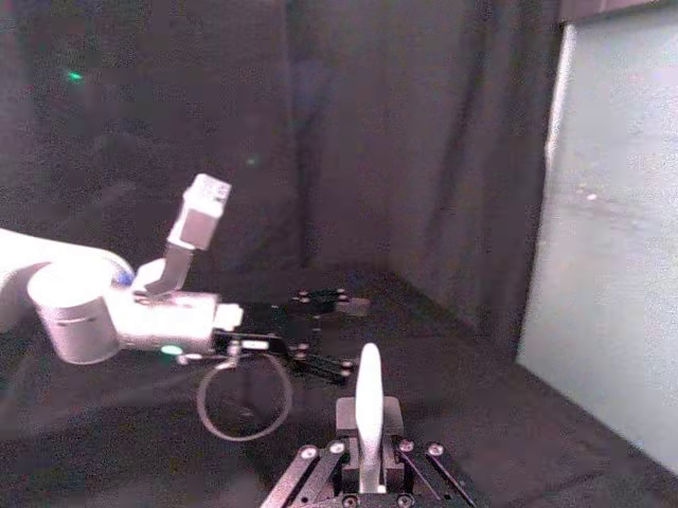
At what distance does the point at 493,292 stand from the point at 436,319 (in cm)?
29.2

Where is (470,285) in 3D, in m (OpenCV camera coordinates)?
(0.295, 0.068, 0.930)

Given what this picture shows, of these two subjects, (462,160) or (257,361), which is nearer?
(257,361)

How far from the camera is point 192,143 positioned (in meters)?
0.735

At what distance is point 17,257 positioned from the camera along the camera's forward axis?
1.205 feet

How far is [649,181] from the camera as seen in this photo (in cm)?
66.2

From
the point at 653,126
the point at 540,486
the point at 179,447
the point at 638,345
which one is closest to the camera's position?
the point at 540,486

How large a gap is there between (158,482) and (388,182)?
655 mm

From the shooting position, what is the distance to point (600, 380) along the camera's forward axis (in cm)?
77.9

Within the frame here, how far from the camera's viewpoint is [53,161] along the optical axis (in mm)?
697

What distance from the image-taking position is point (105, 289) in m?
0.368

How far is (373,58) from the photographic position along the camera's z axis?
29.75 inches

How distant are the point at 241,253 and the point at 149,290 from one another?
0.472 m

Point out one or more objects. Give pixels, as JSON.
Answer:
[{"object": "spoon", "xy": [368, 394]}]

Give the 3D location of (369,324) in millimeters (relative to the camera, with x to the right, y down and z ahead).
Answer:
(49, 110, 661)

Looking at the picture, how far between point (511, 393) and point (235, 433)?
0.321m

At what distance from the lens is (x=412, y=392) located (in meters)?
0.502
